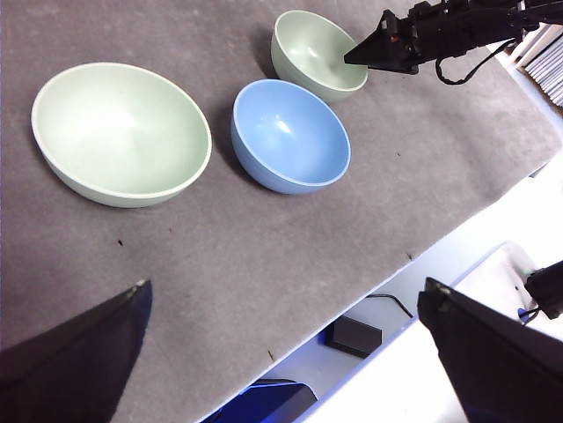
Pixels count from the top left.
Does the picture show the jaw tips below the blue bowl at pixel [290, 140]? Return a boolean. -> True.
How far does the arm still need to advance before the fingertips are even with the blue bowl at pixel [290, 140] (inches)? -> About 14.4in.
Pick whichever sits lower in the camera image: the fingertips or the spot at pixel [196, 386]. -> The spot at pixel [196, 386].
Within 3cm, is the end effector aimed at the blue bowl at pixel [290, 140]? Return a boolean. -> True
